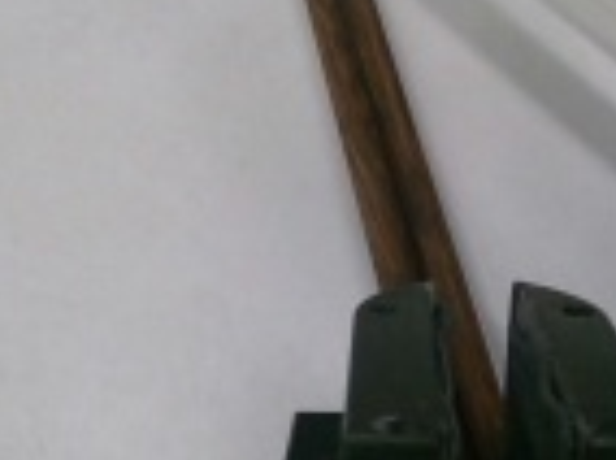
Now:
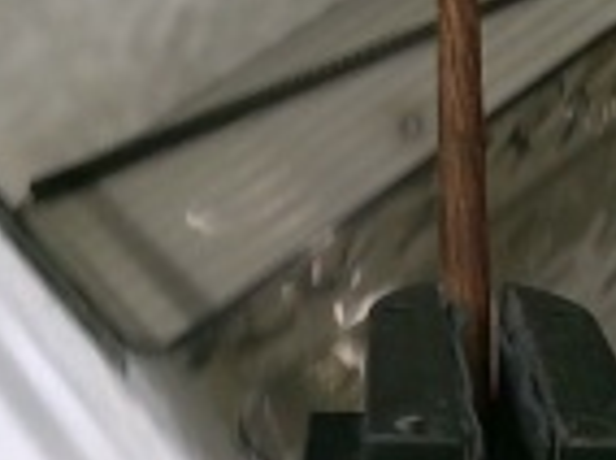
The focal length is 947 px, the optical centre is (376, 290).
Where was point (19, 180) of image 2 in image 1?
out of view
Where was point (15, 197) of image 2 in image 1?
out of view
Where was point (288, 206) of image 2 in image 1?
out of view
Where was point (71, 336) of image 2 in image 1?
out of view
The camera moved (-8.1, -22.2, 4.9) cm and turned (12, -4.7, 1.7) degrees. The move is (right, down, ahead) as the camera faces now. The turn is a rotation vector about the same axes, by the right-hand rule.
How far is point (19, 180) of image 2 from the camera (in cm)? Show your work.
In image 1: out of view, so can't triangulate
Depth by eye ≈ 32.4 cm
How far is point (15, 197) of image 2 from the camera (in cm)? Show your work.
In image 1: out of view, so can't triangulate
Depth by eye ≈ 32.6 cm
